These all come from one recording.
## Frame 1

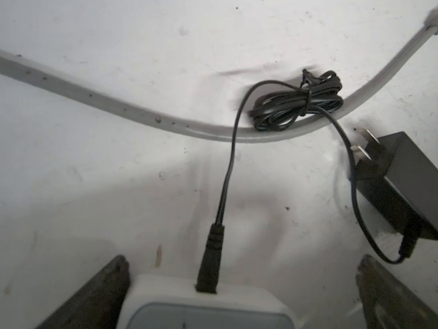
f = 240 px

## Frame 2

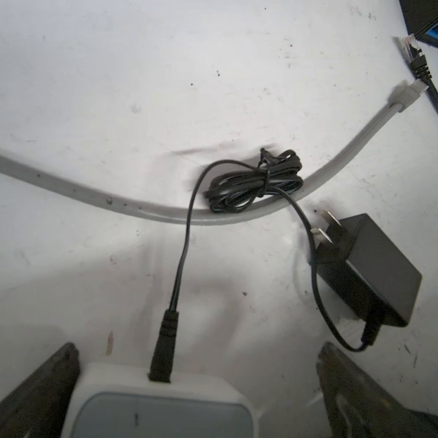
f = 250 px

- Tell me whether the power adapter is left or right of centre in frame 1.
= right
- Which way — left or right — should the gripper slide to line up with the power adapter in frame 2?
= right
